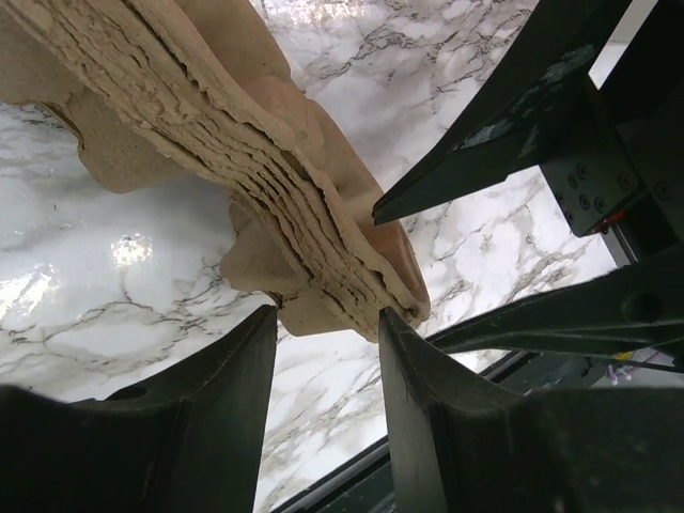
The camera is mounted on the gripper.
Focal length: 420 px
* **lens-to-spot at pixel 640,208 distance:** 158 millimetres
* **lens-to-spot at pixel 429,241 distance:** 316 millimetres
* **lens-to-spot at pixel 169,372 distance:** 87 millimetres
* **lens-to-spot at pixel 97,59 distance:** 101 millimetres
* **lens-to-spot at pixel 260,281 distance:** 173 millimetres
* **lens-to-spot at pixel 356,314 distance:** 171 millimetres
